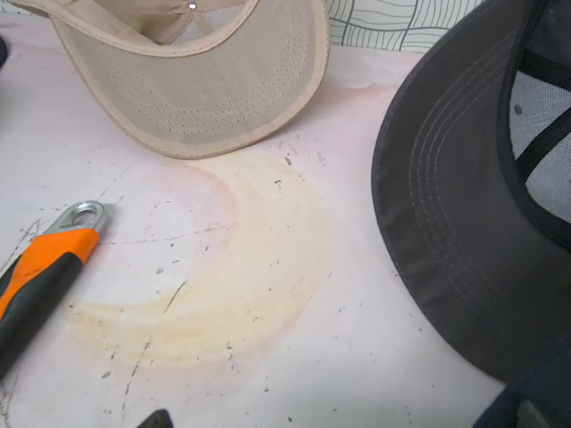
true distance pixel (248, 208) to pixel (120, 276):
7.8 centimetres
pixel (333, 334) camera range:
17.5 centimetres
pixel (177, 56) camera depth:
28.0 centimetres
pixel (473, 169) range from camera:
18.2 centimetres
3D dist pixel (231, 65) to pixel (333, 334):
19.8 centimetres
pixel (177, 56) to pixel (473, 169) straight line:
22.0 centimetres
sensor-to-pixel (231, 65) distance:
27.7 centimetres
